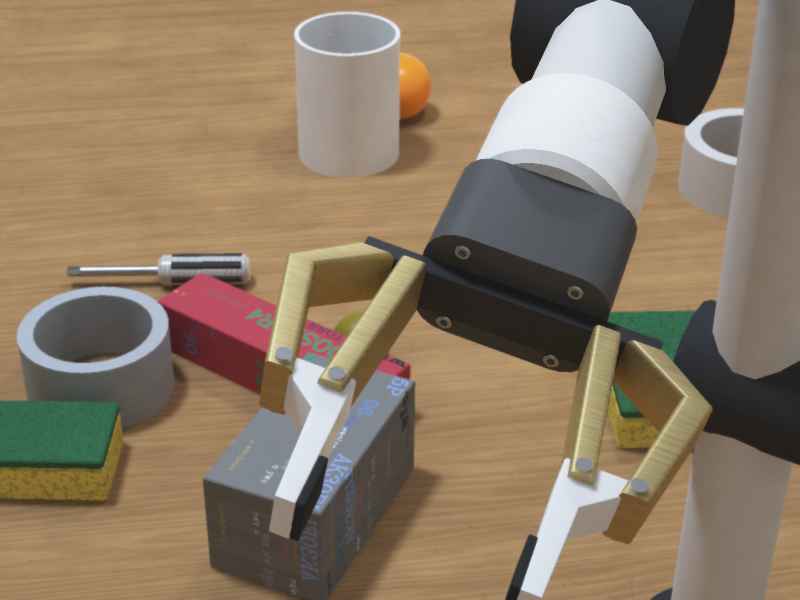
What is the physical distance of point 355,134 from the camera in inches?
46.95

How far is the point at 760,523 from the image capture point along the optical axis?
2.249 feet

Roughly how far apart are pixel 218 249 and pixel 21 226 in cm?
15.9

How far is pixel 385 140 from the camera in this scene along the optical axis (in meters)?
1.210

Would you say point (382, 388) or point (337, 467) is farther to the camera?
point (382, 388)

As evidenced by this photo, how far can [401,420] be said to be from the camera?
0.870 m

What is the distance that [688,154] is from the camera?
117.2 cm

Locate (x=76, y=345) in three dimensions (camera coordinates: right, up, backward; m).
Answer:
(-0.218, -0.031, -0.999)

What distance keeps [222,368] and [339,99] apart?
28.9 centimetres

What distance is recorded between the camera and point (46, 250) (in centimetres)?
111.8

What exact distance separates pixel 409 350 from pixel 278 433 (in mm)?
200

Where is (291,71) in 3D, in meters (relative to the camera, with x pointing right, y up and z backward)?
(-0.101, 0.213, -1.380)

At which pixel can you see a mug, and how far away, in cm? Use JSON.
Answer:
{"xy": [348, 93], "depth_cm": 117.1}

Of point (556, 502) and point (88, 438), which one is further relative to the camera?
point (88, 438)

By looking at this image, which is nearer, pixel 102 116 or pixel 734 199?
pixel 734 199

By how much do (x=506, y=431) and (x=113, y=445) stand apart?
0.246 meters

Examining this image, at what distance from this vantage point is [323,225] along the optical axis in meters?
1.151

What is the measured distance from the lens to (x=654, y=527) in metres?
0.871
